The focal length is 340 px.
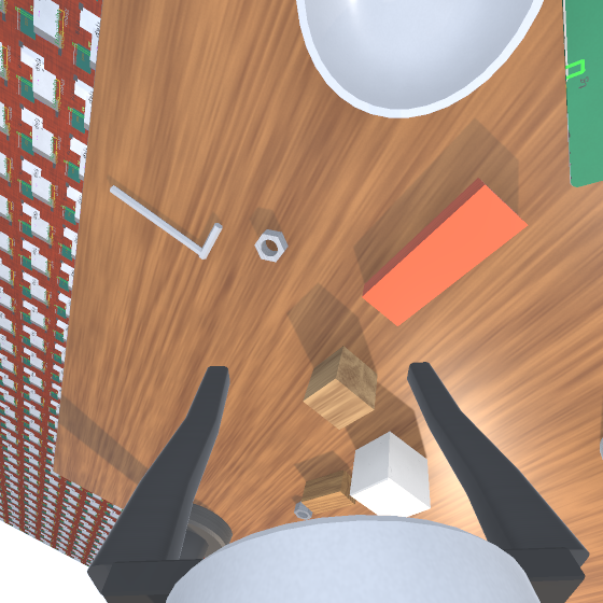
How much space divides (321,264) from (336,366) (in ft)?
0.22

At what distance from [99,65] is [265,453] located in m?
0.31

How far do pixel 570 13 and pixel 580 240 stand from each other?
0.09 meters

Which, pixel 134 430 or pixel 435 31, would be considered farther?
pixel 134 430

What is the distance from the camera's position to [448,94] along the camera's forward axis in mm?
128

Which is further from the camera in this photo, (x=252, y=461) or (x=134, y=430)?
(x=134, y=430)

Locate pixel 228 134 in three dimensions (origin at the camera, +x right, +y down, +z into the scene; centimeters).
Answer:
(-3.9, -8.9, 17.9)

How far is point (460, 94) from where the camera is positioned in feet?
0.41

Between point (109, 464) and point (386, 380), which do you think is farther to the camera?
point (109, 464)

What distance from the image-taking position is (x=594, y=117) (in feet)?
0.45

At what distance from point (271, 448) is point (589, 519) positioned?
254mm

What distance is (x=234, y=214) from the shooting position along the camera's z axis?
0.20 m

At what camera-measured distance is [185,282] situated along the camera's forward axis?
23.8cm

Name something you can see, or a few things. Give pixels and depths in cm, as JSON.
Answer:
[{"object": "hex key", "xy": [168, 227], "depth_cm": 21.3}, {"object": "cube", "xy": [341, 389], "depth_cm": 20.7}, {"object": "block", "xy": [443, 252], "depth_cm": 16.6}, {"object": "nut", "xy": [264, 248], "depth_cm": 20.3}]

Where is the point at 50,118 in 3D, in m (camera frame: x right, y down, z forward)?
(-0.754, -0.548, 1.013)

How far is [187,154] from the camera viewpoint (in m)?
0.19

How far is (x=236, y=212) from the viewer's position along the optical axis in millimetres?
201

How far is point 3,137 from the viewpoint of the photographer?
42.76 inches
